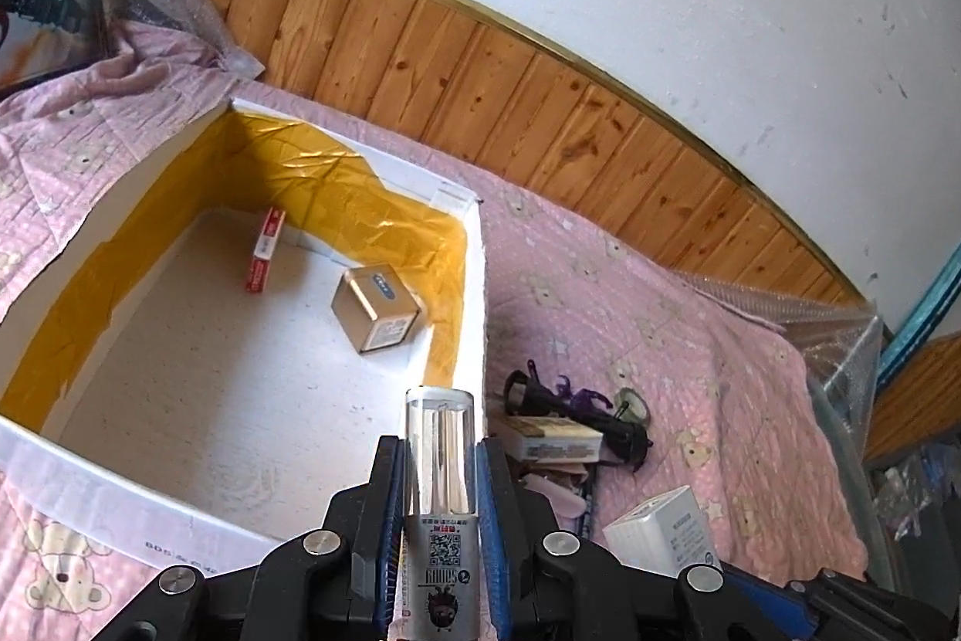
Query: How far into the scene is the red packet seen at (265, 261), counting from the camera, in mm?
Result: roughly 343 millimetres
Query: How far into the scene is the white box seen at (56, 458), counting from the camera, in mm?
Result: roughly 122 millimetres
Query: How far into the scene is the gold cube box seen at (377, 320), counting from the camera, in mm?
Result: roughly 344 millimetres
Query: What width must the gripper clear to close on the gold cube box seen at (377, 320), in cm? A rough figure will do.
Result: roughly 6 centimetres
